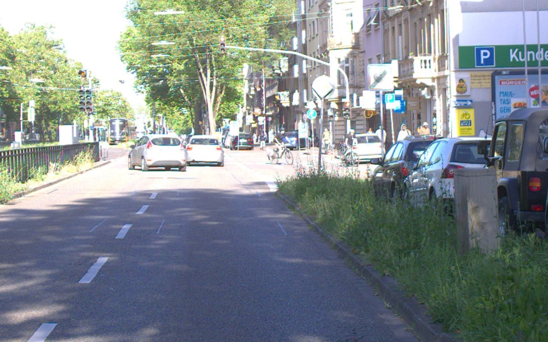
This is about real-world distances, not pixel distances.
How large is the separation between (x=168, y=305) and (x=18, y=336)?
2.30 meters

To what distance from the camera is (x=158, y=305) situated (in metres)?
12.9

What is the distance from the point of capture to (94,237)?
2058 cm

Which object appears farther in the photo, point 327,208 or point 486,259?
point 327,208

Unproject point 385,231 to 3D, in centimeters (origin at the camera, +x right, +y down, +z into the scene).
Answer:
(130, 70, 1678)

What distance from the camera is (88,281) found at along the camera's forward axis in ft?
48.8

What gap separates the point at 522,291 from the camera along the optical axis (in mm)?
10081

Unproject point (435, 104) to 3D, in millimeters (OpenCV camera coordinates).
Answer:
(8111, -3308, 72202)

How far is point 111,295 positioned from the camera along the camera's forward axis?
13.6m

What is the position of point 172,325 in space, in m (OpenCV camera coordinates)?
(-0.83, 1.25, 11.59)

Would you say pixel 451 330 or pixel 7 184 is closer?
pixel 451 330

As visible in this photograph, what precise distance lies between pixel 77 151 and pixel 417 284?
37151 mm

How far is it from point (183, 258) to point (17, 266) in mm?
2409

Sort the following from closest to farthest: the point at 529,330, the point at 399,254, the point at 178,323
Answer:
the point at 529,330
the point at 178,323
the point at 399,254

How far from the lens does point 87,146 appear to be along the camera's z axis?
178ft

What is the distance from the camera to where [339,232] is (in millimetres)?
21071

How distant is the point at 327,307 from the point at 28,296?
285 cm

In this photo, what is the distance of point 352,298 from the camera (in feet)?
45.2

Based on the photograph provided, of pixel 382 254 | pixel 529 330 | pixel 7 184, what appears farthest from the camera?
pixel 7 184

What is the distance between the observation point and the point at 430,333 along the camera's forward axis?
1134cm

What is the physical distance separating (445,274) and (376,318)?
0.74 meters

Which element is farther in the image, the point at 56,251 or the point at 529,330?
the point at 56,251

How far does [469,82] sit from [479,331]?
5594 cm
